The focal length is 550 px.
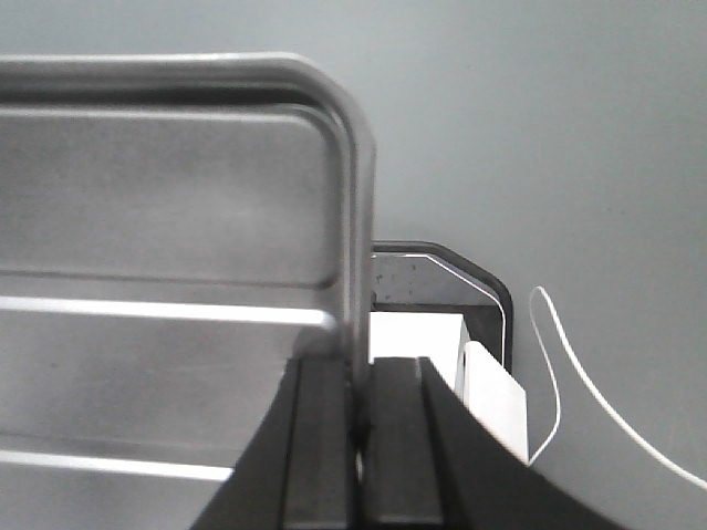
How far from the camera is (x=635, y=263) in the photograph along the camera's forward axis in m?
0.909

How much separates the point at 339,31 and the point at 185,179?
117.5 cm

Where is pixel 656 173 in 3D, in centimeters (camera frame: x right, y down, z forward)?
(49.1, -14.9, 89.6)

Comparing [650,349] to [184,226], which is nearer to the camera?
[184,226]

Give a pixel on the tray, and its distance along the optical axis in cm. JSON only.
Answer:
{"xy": [166, 187], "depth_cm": 12.3}

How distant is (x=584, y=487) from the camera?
1.273 meters

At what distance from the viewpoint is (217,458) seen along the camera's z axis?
147 mm

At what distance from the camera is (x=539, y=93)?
0.879m

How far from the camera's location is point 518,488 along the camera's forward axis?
7.6cm

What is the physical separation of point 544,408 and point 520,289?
1.267 feet

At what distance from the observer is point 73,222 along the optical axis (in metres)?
0.129

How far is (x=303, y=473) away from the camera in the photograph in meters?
0.085

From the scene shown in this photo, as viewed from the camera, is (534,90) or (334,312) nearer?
(334,312)

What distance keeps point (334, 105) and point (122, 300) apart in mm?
70

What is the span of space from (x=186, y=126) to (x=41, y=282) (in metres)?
0.054

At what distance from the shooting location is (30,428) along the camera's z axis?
149 mm

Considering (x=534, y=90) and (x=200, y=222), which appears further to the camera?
(x=534, y=90)

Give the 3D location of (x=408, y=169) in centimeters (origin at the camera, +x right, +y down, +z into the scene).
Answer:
(9.8, -16.8, 96.6)
